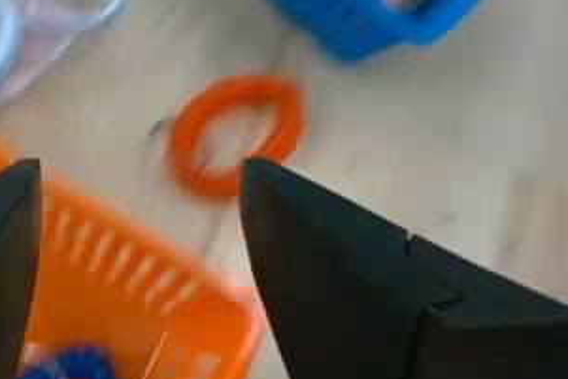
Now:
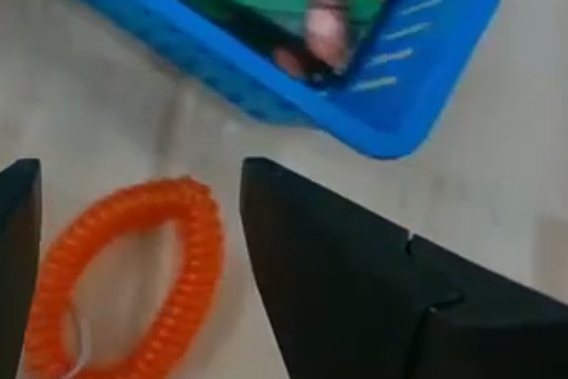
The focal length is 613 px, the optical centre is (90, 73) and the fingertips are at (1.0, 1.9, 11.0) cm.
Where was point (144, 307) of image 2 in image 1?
[247, 147]
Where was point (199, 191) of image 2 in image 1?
[294, 91]
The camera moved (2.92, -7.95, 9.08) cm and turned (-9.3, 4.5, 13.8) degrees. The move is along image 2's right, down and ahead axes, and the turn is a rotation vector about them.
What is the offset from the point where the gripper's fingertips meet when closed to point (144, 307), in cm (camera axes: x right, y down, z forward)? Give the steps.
Match in image 1: (247, 147)
Lens distortion: small
Corrected for the turn = (247, 147) rotated by (9.3, -4.5, -13.8) degrees = (198, 15)
Disparity in y = 15 - 307 = -292 px
Pixels from centre = 15 - 73 = -58 px
Depth = (focal length × move down - pixels from centre × move ahead) / disparity = (613 × (-7.95) - (-58) × 9.08) / (-292) = (-4873.35 - (-526.64)) / (-292) = -4346.71 / (-292) = 14.9 cm
Right of the camera = (x - centre x) × depth / focal length = (144 - 90) × 14.9 / 613 = 1.3 cm
Down from the camera = (y - centre y) × depth / focal length = (307 - 73) × 14.9 / 613 = 5.7 cm
From the fingertips = (right, down, depth) - fingertips = (1.3, 5.7, 14.9) - (1.0, 1.9, 11.0) = (0.3, 3.8, 3.9) cm
Is that point where the fingertips would close? no
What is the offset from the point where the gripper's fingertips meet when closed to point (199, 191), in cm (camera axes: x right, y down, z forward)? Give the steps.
Match in image 1: (294, 91)
Lens distortion: small
Corrected for the turn = (294, 91) rotated by (9.3, -4.5, -13.8) degrees = (231, -51)
Disparity in y = -51 - 191 = -242 px
Pixels from centre = -51 - 73 = -124 px
Depth = (focal length × move down - pixels from centre × move ahead) / disparity = (613 × (-7.95) - (-124) × 9.08) / (-242) = (-4873.35 - (-1125.92)) / (-242) = -3747.43 / (-242) = 15.5 cm
Right of the camera = (x - centre x) × depth / focal length = (199 - 90) × 15.5 / 613 = 2.8 cm
Down from the camera = (y - centre y) × depth / focal length = (191 - 73) × 15.5 / 613 = 3.0 cm
From the fingertips = (right, down, depth) - fingertips = (2.8, 3.0, 15.5) - (1.0, 1.9, 11.0) = (1.8, 1.1, 4.5) cm
Is that point where the fingertips would close? no
